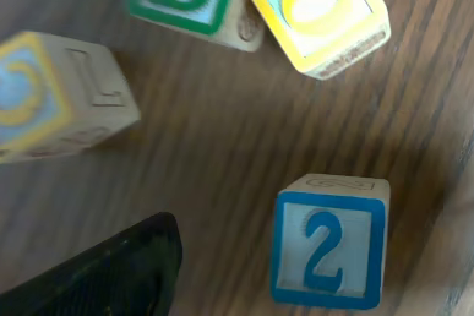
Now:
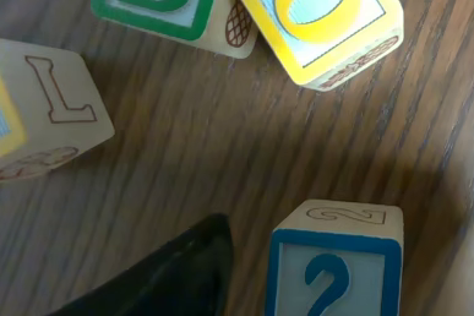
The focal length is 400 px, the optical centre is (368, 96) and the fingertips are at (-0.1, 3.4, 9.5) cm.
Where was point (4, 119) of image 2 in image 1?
[53, 102]
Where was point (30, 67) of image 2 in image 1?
[71, 59]
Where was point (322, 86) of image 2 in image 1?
[321, 74]
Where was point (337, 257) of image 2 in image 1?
[332, 215]
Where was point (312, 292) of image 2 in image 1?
[312, 243]
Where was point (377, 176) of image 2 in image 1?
[368, 154]
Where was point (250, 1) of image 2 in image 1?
[260, 2]
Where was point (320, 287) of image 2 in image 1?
[318, 239]
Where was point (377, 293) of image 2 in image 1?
[366, 244]
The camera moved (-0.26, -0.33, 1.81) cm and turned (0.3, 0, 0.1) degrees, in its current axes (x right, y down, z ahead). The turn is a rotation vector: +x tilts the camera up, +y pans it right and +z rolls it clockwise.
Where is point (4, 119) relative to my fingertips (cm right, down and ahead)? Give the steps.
In image 1: (53, 102)
Lens distortion: small
Corrected for the turn = (53, 102) rotated by (-0.3, 0, -0.1) degrees = (53, 105)
Shift in x = 53 - 4 = 49 px
Pixels from centre = 53 - 368 = -315 px
Depth = (focal length * move right - pixels from centre * move ahead) / shift = (400 * (-0.26) - (-315) * 1.81) / 49 = (-104 - (-570.15)) / 49 = 466.15 / 49 = 9.5 cm
Right of the camera: about -8.8 cm
Down from the camera: about 0.6 cm
Offset = (right, down, depth) - fingertips = (-8.8, 0.6, 9.5) - (-0.1, 3.4, 9.5) = (-8.7, -2.8, 0.0) cm
Between the fingers? no
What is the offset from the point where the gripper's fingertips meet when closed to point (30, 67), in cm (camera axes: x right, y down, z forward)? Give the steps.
In image 1: (71, 59)
Lens distortion: small
Corrected for the turn = (71, 59) rotated by (-0.3, 0, -0.1) degrees = (71, 62)
Shift in x = 71 - 30 = 41 px
Pixels from centre = 71 - 368 = -297 px
Depth = (focal length * move right - pixels from centre * move ahead) / shift = (400 * (-0.26) - (-297) * 1.81) / 41 = (-104 - (-537.57)) / 41 = 433.57 / 41 = 10.6 cm
Right of the camera = (x - centre x) * depth / focal length = (30 - 368) * 10.6 / 400 = -9.0 cm
Down from the camera = (y - centre y) * depth / focal length = (67 - 96) * 10.6 / 400 = -0.8 cm
Offset = (right, down, depth) - fingertips = (-9.0, -0.8, 10.6) - (-0.1, 3.4, 9.5) = (-8.9, -4.2, 1.1) cm
Between the fingers? no
